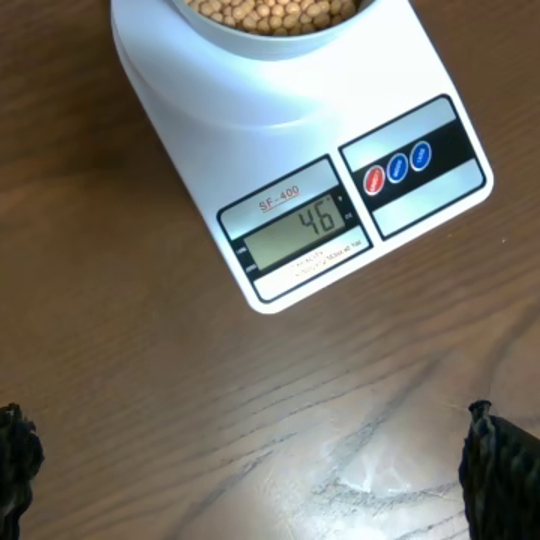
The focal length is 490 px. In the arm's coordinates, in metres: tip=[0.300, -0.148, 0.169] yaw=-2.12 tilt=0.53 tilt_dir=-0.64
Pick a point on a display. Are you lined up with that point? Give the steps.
Display: at (315, 219)
Going straight down, the gripper lands at: (235, 353)
Offset right in the image ≈ 0.041 m
Offset up in the image ≈ 0.072 m
Image right, in the arm's axes = (cos(yaw), sin(yaw)) = (cos(-2.12), sin(-2.12)) = (-0.522, -0.853)
Image up, in the arm's axes = (-sin(yaw), cos(yaw)) = (0.853, -0.522)
Move = offset right × image right + offset up × image up = 0.041 × (-0.522, -0.853) + 0.072 × (0.853, -0.522) = (0.040, -0.073) m
New position = tip + move = (0.300, -0.148) + (0.040, -0.073) = (0.340, -0.221) m
Distance to move = √(0.040² + (-0.073)²) = 0.083 m
Lined up (within 0.02 m)? 0.083 ≥ 0.02, so no
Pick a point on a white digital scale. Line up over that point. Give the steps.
White digital scale: at (318, 137)
Going straight down, the gripper lands at: (235, 353)
Offset right in the image ≈ 0.042 m
Offset up in the image ≈ 0.115 m
Image right, in the arm's axes = (cos(yaw), sin(yaw)) = (cos(-2.12), sin(-2.12)) = (-0.522, -0.853)
Image up, in the arm's axes = (-sin(yaw), cos(yaw)) = (0.853, -0.522)
Move = offset right × image right + offset up × image up = 0.042 × (-0.522, -0.853) + 0.115 × (0.853, -0.522) = (0.076, -0.096) m
New position = tip + move = (0.300, -0.148) + (0.076, -0.096) = (0.376, -0.244) m
Distance to move = √(0.076² + (-0.096)²) = 0.122 m
Lined up before moving (within 0.02 m)? 0.122 ≥ 0.02, so no
